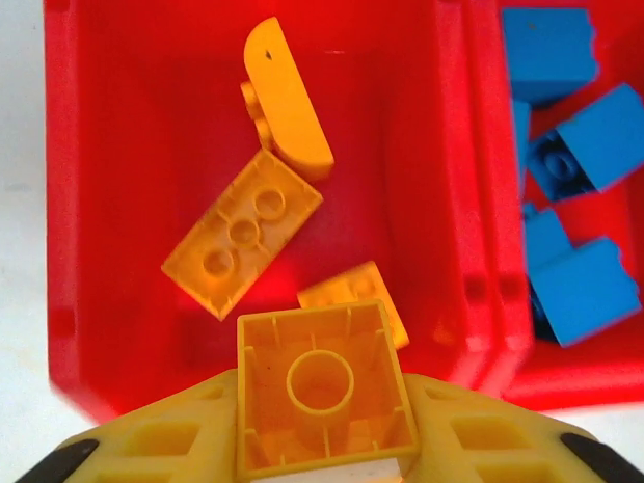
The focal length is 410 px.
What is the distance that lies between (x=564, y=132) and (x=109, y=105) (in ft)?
0.573

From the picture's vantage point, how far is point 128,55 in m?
0.153

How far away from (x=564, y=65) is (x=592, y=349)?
11.8 cm

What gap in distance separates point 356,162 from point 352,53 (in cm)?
5.1

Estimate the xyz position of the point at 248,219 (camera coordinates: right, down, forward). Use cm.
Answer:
(-2.9, -0.9, 16.4)

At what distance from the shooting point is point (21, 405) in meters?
0.178

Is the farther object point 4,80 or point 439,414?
point 4,80

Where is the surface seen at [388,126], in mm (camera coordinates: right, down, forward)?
(29, -51, 179)

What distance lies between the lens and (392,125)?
17.5 centimetres

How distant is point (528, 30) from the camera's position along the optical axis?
17.2cm

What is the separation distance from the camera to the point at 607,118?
0.170 meters

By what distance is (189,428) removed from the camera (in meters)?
0.071

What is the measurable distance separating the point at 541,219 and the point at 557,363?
56 millimetres

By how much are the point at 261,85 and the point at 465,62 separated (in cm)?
7.8

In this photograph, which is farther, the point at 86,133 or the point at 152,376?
the point at 152,376

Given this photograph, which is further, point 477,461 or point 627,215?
point 627,215

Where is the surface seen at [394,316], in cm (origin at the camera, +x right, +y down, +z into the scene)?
(2.6, 2.7, 14.9)

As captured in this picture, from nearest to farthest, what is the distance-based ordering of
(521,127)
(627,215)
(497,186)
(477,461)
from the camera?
(477,461)
(497,186)
(521,127)
(627,215)

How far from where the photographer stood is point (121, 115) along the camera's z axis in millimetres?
142

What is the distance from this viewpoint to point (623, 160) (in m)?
0.168

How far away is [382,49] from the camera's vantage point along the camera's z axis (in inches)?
7.04

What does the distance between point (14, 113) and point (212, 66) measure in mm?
94

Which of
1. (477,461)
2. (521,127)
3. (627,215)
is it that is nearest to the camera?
(477,461)
